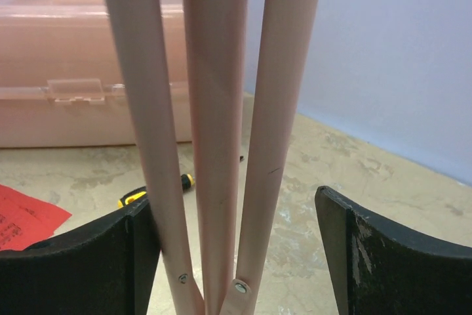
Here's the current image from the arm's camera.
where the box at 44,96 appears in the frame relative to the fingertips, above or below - above
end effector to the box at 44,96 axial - 23.3 centimetres
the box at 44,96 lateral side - left
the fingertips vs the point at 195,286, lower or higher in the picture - higher
